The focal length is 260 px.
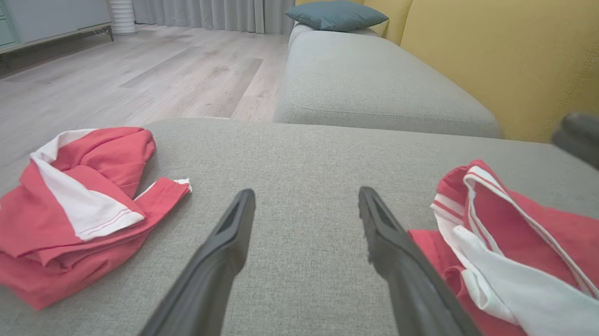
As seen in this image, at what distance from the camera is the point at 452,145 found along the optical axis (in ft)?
1.322

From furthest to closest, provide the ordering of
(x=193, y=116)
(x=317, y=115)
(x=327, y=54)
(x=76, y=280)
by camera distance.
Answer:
(x=193, y=116) → (x=327, y=54) → (x=317, y=115) → (x=76, y=280)

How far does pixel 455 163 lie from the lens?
13.68 inches

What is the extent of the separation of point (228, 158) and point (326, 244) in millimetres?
176

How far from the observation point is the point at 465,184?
0.642ft

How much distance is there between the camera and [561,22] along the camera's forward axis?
535mm

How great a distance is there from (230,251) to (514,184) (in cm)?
37.0

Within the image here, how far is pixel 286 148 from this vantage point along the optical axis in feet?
1.198

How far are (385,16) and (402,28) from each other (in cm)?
19.2

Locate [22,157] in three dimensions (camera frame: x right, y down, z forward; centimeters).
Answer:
(-99.8, -3.7, 92.1)

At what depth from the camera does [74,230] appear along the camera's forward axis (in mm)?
196

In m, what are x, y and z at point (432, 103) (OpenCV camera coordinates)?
(0.327, -0.159, 0.638)

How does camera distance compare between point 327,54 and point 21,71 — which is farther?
point 21,71

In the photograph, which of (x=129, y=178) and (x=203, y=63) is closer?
(x=129, y=178)

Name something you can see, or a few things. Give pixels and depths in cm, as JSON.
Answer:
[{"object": "blue pillow", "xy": [334, 15], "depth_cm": 153.2}]

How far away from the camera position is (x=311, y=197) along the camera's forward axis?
0.911 ft

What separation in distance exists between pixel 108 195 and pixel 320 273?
0.198m

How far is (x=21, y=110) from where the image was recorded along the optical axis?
122.1 cm
